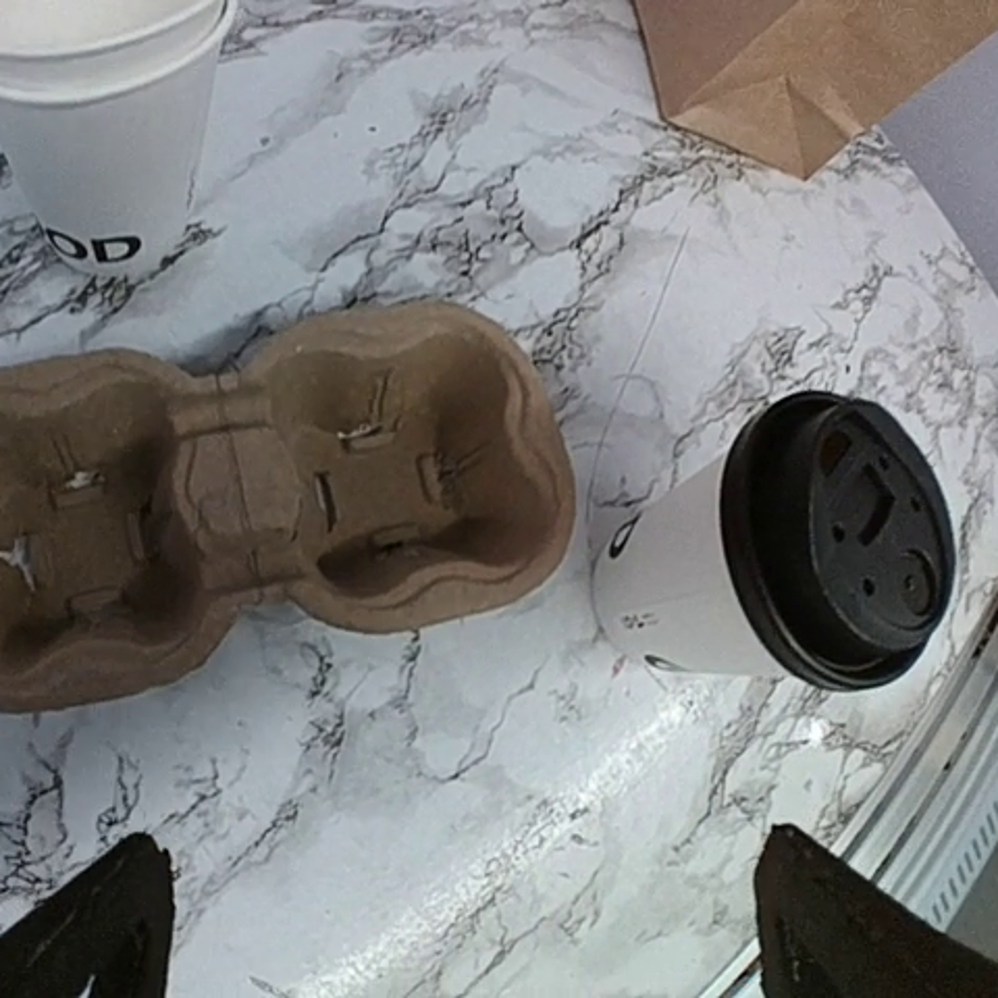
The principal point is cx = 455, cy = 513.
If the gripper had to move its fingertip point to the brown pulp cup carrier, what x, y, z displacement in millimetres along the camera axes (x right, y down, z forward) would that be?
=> (-122, -56, 128)
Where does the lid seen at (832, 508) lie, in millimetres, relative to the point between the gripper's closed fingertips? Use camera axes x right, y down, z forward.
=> (97, -54, 71)
